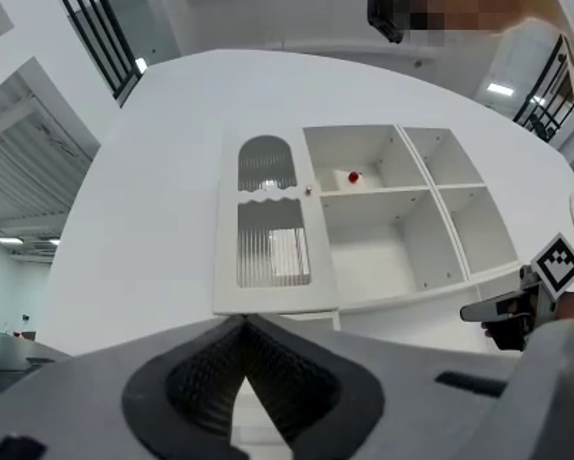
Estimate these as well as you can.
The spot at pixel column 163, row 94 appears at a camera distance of 133.9 centimetres.
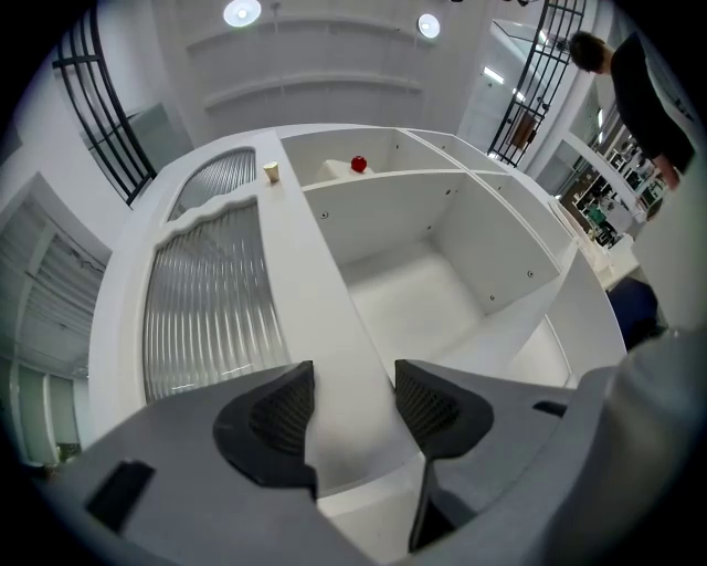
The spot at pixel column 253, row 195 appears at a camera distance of 18.8 centimetres.
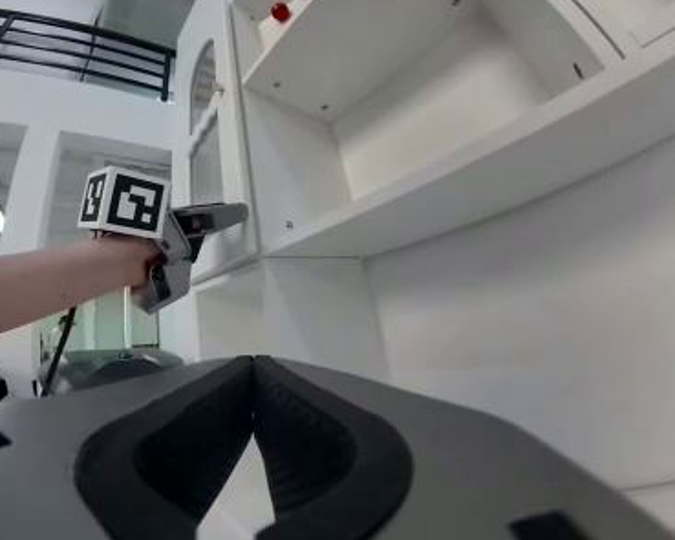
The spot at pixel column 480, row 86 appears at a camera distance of 38.1 centimetres.
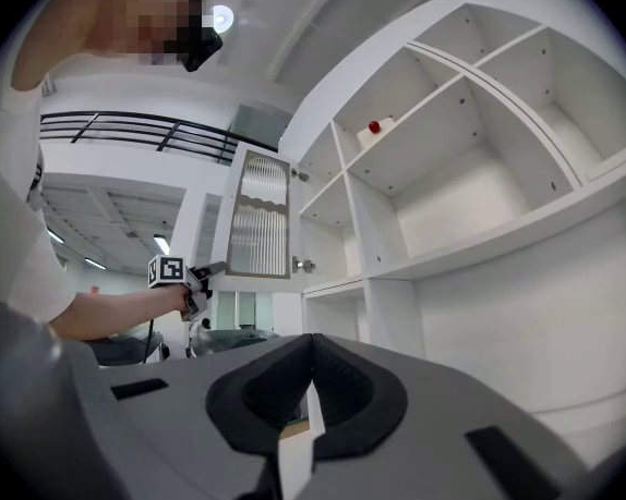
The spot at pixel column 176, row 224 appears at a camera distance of 122.4 centimetres.
